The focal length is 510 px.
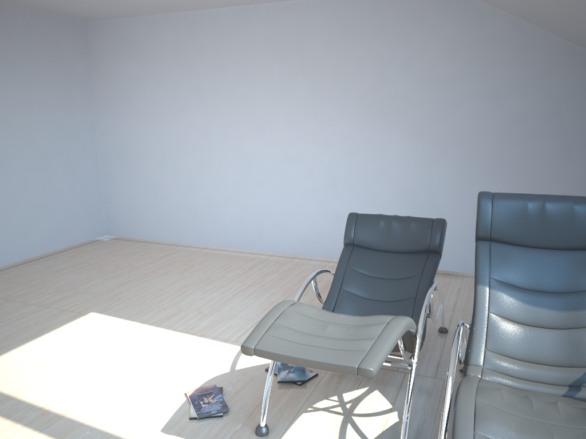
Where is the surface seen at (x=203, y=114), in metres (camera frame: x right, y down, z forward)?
(-1.11, -1.31, 6.27)

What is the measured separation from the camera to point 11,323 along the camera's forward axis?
4.28 meters

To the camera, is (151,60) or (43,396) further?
(151,60)

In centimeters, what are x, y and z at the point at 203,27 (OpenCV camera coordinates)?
(-107, -230, 605)

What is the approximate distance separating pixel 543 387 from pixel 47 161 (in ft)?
19.3

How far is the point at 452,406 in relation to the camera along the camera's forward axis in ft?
9.89

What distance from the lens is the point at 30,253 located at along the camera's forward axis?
6114mm

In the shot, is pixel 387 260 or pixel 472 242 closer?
pixel 387 260

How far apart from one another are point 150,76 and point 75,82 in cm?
100

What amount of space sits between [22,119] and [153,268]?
231 cm

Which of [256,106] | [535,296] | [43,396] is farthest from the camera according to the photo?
[256,106]

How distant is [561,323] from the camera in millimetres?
2639

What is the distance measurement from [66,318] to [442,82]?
420 centimetres

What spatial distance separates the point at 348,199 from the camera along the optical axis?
18.9 feet

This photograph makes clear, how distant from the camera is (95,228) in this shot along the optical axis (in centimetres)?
707

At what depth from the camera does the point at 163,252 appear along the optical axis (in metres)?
6.46

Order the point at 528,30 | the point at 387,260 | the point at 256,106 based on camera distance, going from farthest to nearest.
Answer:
the point at 256,106, the point at 528,30, the point at 387,260

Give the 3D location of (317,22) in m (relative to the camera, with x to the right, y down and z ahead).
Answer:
(0.26, -2.14, 5.51)

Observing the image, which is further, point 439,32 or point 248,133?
point 248,133

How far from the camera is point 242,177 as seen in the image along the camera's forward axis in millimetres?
6229

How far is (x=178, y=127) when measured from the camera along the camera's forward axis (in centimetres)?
645

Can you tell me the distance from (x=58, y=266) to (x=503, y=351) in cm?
503

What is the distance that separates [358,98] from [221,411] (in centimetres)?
370
